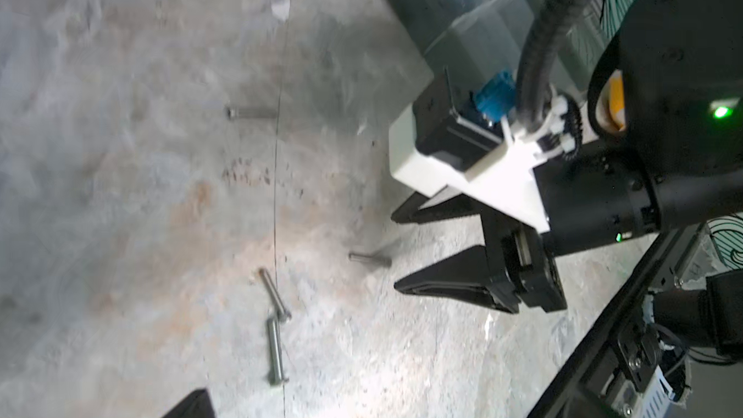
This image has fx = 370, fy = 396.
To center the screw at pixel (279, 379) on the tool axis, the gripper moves 7.1 cm to the left and 11.8 cm down.
